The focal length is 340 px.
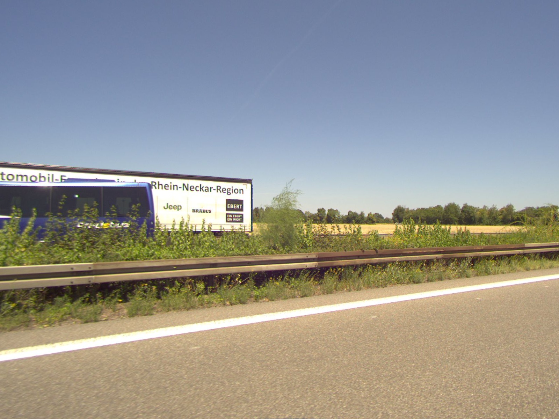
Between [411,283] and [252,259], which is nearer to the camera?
[252,259]

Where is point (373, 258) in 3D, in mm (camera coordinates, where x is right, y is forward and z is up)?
(2165, 7793, -1081)

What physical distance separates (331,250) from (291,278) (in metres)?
1.04

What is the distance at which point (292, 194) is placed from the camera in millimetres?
7496

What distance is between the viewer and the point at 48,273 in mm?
4979

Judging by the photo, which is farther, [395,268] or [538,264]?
[538,264]

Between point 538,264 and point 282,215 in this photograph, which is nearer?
point 282,215

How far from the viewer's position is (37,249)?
5738mm

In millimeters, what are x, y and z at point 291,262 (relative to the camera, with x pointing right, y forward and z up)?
(243, 6801, -998)

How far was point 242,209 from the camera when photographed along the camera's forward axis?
20075mm

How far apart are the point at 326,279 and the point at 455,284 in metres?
2.82

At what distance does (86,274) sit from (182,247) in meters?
1.78

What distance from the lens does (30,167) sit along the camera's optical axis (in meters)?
15.5

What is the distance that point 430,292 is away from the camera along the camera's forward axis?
20.9ft

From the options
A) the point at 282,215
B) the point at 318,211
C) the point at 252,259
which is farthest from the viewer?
the point at 318,211

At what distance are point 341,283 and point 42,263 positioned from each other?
5013 millimetres

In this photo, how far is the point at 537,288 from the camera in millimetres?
6851

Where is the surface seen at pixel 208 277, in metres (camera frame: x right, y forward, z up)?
(-1.29, 6.34, -1.19)

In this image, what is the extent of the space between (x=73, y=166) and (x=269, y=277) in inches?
507

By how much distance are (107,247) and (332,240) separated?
5062 mm

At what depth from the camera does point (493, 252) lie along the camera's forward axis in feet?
34.8

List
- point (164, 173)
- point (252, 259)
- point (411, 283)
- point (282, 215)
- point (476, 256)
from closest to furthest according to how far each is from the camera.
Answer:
1. point (252, 259)
2. point (411, 283)
3. point (282, 215)
4. point (476, 256)
5. point (164, 173)

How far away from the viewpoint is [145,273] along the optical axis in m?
5.57
